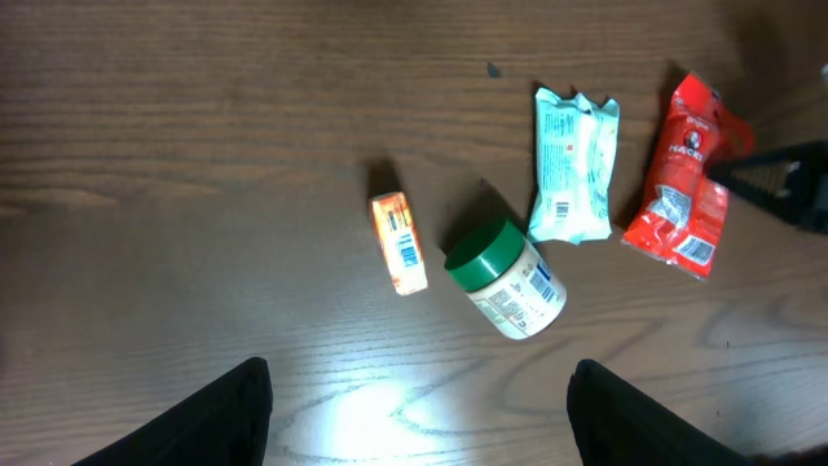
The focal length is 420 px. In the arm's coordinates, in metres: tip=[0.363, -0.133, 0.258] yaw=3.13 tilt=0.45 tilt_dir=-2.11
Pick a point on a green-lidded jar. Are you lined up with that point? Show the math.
Green-lidded jar: pixel (496, 266)
Going straight down, the gripper lands at: (342, 251)
Gap right in the picture ≈ 0.109 m
Gap up in the picture ≈ -0.006 m
Picture right, in the arm's axes = (cos(yaw), sin(yaw)) = (cos(3.13), sin(3.13)) = (-1.000, 0.012)
Picture up, in the arm's axes = (-sin(yaw), cos(yaw)) = (-0.012, -1.000)
Move = gap right × picture right + gap up × picture up = 0.109 × (-1.000, 0.012) + (-0.006) × (-0.012, -1.000) = (-0.109, 0.007) m
Goal = tip + move = (0.363, -0.133) + (-0.109, 0.007) = (0.254, -0.126) m
Length of the move = √((-0.109)² + 0.007²) = 0.109 m
Lined up (within 0.02 m)? 0.109 ≥ 0.02, so no
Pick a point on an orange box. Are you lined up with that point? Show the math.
Orange box: pixel (395, 228)
Going straight down, the gripper lands at: (342, 251)
Gap right in the picture ≈ 0.035 m
Gap up in the picture ≈ 0.021 m
Picture right, in the arm's axes = (cos(yaw), sin(yaw)) = (cos(3.13), sin(3.13)) = (-1.000, 0.012)
Picture up, in the arm's axes = (-sin(yaw), cos(yaw)) = (-0.012, -1.000)
Move = gap right × picture right + gap up × picture up = 0.035 × (-1.000, 0.012) + 0.021 × (-0.012, -1.000) = (-0.035, -0.021) m
Goal = tip + move = (0.363, -0.133) + (-0.035, -0.021) = (0.328, -0.154) m
Length of the move = √((-0.035)² + (-0.021)²) = 0.041 m
Lined up (within 0.02 m)? 0.041 ≥ 0.02, so no
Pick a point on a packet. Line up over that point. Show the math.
Packet: pixel (674, 232)
Going straight down, the gripper lands at: (342, 251)
Gap right in the picture ≈ 0.295 m
Gap up in the picture ≈ 0.015 m
Picture right, in the arm's axes = (cos(yaw), sin(yaw)) = (cos(3.13), sin(3.13)) = (-1.000, 0.012)
Picture up, in the arm's axes = (-sin(yaw), cos(yaw)) = (-0.012, -1.000)
Move = gap right × picture right + gap up × picture up = 0.295 × (-1.000, 0.012) + 0.015 × (-0.012, -1.000) = (-0.295, -0.011) m
Goal = tip + move = (0.363, -0.133) + (-0.295, -0.011) = (0.068, -0.144) m
Length of the move = √((-0.295)² + (-0.011)²) = 0.295 m
Lined up before the move (within 0.02 m)? 0.295 ≥ 0.02, so no
